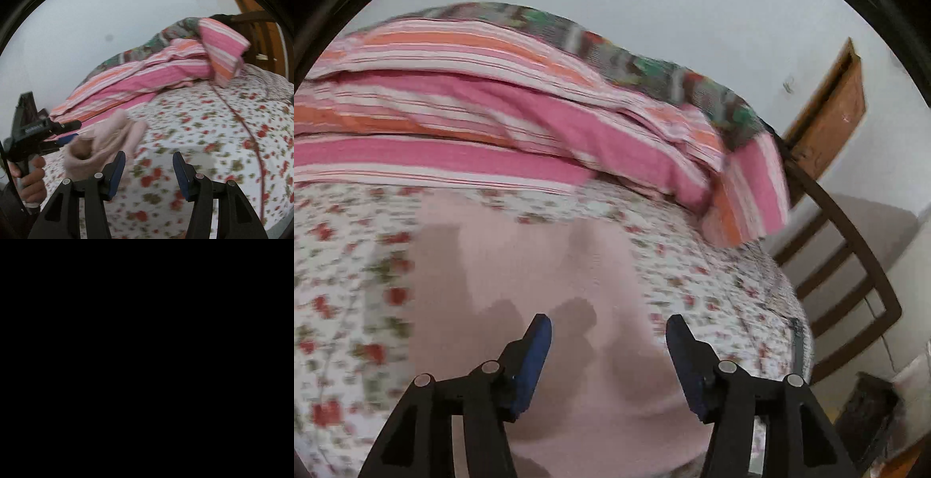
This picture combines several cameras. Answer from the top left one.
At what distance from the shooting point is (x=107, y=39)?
1.879 feet

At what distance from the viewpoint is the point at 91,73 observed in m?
0.620

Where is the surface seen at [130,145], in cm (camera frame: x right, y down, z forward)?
(-4.1, 4.6, 24.8)

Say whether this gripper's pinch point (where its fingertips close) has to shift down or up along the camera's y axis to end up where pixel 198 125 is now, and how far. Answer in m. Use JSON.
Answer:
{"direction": "up", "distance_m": 0.035}

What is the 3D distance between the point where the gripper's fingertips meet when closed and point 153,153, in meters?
0.087

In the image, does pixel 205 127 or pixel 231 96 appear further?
pixel 231 96

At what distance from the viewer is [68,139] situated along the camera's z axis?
205 millimetres

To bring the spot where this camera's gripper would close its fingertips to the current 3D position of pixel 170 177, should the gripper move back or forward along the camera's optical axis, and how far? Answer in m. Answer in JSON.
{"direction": "forward", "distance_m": 0.028}

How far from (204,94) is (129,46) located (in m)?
0.562

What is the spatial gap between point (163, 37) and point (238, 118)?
0.544 m

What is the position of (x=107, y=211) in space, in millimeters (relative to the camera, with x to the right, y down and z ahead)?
(-77, 157, 152)

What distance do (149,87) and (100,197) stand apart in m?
0.472

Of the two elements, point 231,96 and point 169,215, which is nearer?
point 169,215

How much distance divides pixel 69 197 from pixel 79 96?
2.079 ft

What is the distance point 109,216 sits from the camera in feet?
0.474

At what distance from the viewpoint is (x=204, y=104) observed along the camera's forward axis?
0.966ft

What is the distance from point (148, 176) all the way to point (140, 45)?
70.8 cm

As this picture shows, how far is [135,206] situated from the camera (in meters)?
0.145

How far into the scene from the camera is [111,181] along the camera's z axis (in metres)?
0.071

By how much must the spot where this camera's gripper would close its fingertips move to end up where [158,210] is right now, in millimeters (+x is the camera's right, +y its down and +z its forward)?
(12, 87, 1)

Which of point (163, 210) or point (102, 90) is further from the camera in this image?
point (102, 90)

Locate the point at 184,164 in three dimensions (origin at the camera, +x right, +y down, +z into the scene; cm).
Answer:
(3.1, 3.4, 9.1)

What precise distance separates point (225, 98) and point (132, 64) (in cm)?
46.2

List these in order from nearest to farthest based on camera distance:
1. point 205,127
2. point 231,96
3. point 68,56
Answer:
point 205,127, point 231,96, point 68,56

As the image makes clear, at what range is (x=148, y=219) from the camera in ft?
0.408

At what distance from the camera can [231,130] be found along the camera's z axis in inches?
6.79

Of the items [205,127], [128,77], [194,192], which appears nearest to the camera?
[194,192]
